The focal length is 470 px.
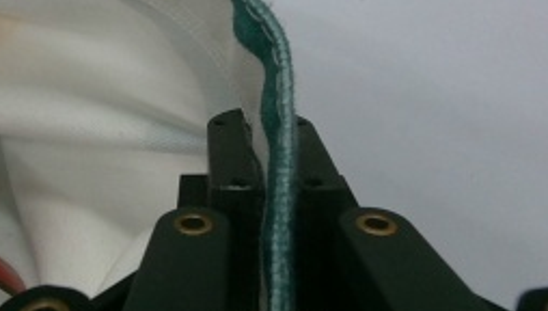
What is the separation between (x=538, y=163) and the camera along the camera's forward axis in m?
0.215

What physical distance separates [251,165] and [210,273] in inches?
1.19

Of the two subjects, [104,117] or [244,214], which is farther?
[104,117]

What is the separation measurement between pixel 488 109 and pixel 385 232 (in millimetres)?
177

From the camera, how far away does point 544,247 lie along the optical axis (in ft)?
0.643

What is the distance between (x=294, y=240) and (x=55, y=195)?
0.136 meters

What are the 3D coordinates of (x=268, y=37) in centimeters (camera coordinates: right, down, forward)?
(-0.1, -2.4, 9.5)

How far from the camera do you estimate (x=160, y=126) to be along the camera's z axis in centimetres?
18.8

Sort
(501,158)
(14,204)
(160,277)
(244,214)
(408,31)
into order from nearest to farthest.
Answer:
(160,277) < (244,214) < (14,204) < (501,158) < (408,31)

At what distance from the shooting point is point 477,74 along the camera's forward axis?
238 mm

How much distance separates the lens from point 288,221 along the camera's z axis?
8.1 cm

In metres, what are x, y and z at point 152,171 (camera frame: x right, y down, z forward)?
(-0.051, 0.007, 0.190)

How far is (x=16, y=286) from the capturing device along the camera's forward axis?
0.153m

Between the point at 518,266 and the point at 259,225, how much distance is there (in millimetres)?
145

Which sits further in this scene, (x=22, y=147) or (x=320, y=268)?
(x=22, y=147)

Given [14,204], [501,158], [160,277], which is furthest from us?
[501,158]

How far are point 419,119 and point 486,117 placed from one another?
0.101 ft

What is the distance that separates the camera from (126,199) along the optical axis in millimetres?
184

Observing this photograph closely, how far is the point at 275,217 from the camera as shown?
81mm

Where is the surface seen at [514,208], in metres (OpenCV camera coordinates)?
(0.095, 0.021, 0.203)

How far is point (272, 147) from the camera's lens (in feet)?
0.294
